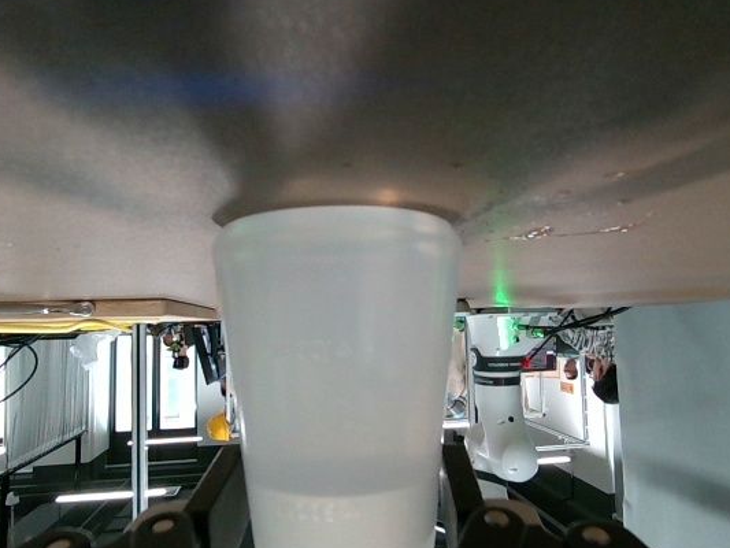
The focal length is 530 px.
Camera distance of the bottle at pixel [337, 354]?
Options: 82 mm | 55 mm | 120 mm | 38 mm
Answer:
120 mm
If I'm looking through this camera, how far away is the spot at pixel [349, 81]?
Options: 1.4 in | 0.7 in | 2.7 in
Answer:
2.7 in
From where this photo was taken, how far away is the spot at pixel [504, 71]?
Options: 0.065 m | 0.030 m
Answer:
0.065 m
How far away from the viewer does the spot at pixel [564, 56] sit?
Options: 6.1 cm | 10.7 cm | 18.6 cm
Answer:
6.1 cm
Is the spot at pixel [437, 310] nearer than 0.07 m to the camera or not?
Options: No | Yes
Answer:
No
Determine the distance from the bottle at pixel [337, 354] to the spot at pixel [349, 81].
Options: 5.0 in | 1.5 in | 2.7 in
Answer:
2.7 in
